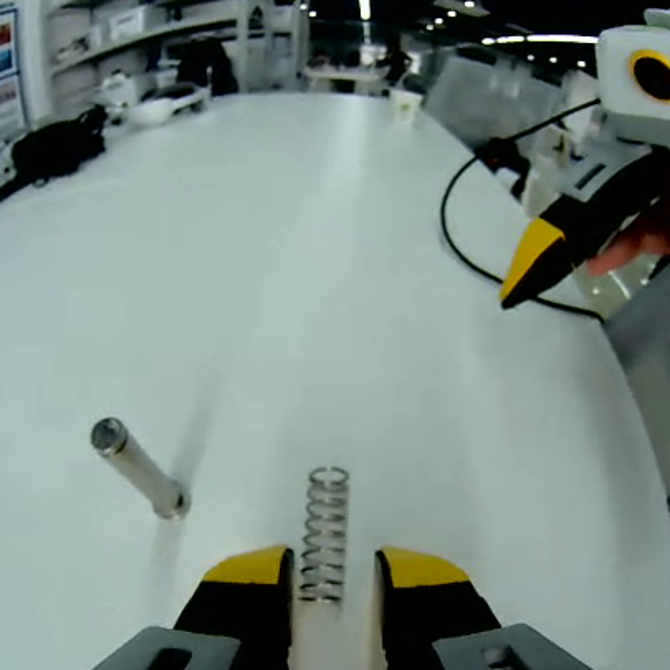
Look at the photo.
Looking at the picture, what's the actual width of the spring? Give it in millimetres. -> 16
